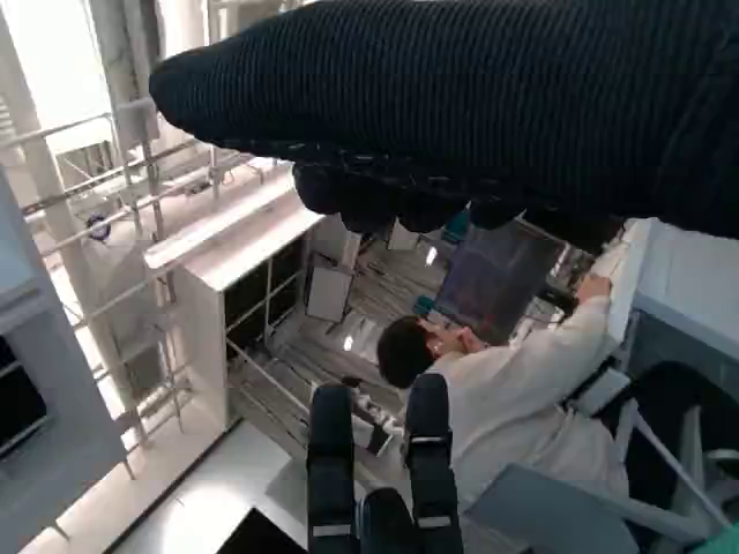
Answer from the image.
* **the surface at (554, 76) depth from viewpoint (centimetres):** 6
* **the surface at (487, 149) distance from the surface at (554, 76) (centimetres):** 1
* **the surface at (487, 149) depth (centimetres):** 6
* **straight-line distance the surface at (597, 92) to the surface at (442, 114) (centimetres):** 2
* **lens-to-surface at (442, 114) distance (centimetres):** 6
* **camera-to-surface at (597, 92) distance (centimetres):** 6
